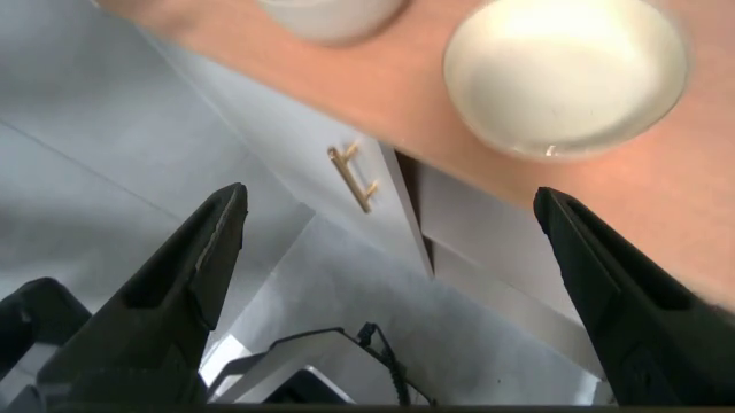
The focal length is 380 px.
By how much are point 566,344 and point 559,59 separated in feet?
2.21

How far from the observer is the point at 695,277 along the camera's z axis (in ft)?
0.59

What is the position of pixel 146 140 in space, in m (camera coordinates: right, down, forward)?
(-0.368, -0.109, 0.634)

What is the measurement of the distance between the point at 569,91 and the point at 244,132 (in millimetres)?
595

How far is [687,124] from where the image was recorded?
0.697 ft

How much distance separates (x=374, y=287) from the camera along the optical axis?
1.02m

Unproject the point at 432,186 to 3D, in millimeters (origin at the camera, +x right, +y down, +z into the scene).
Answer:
(113, -32, 644)

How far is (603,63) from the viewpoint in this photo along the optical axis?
0.24 m

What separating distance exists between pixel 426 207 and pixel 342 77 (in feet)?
1.26

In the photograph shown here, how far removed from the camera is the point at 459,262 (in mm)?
854

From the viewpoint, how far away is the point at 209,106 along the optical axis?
2.238 feet

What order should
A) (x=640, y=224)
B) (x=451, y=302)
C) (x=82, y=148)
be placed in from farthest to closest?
(x=451, y=302)
(x=82, y=148)
(x=640, y=224)

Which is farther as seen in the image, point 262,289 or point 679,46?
point 262,289

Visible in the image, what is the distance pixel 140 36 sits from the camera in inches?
21.45

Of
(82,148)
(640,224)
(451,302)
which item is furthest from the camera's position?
(451,302)

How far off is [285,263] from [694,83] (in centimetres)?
103.0

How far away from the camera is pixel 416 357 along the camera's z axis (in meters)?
0.93

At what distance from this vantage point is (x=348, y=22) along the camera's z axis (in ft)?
0.86

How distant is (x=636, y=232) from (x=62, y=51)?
644 millimetres

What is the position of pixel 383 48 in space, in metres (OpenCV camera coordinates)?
(0.013, -0.117, 0.283)

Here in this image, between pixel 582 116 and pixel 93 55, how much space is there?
59.9 cm

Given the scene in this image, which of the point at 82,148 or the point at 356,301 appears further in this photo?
the point at 356,301

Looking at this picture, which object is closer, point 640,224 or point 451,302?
point 640,224
